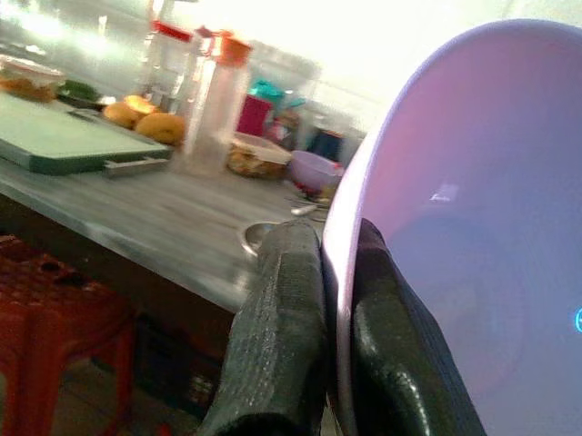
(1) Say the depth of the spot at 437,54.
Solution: Looks like 7.8 cm.
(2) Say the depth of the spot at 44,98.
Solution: Looks like 70.5 cm.
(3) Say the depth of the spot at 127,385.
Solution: Looks like 84.8 cm.
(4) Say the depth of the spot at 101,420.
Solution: Looks like 88.0 cm.
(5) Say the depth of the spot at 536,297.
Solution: Looks like 14.5 cm.
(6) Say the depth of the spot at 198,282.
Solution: Looks like 36.4 cm.
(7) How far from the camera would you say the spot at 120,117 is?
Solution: Depth: 74.5 cm.
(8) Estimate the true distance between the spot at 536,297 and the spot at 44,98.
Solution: It's about 84.1 cm.
